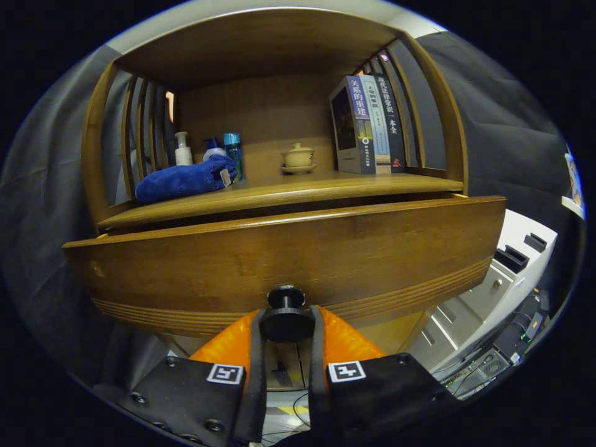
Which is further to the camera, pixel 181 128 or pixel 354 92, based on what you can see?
pixel 181 128

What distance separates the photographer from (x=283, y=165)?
54.1 cm

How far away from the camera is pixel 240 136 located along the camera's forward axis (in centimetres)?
50.5

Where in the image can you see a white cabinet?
[497,279]

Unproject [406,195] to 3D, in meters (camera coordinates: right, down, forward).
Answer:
(0.135, -0.040, 0.225)

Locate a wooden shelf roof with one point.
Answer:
[258,44]

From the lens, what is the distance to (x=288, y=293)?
0.140 m

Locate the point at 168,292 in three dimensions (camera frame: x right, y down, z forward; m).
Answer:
(-0.111, 0.068, 0.140)

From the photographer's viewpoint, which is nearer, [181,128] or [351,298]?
[351,298]

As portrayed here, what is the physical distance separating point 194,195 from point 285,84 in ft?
1.536

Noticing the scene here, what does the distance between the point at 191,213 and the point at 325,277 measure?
0.159 meters

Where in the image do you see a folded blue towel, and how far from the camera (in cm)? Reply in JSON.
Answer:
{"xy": [184, 179], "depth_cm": 29.0}

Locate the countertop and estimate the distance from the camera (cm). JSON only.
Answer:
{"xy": [283, 192], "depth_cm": 20.6}

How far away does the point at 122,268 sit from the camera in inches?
5.14

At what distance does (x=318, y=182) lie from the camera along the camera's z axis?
261 mm

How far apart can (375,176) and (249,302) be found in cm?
28.8

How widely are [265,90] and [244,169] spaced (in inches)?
11.27

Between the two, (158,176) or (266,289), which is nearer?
(266,289)

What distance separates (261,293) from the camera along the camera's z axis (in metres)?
0.146

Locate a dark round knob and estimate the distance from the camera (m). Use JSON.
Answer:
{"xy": [286, 317], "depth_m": 0.112}

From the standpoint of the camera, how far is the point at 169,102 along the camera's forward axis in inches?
15.16

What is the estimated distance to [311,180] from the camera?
306mm

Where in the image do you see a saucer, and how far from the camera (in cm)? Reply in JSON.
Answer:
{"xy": [298, 169], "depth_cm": 45.4}
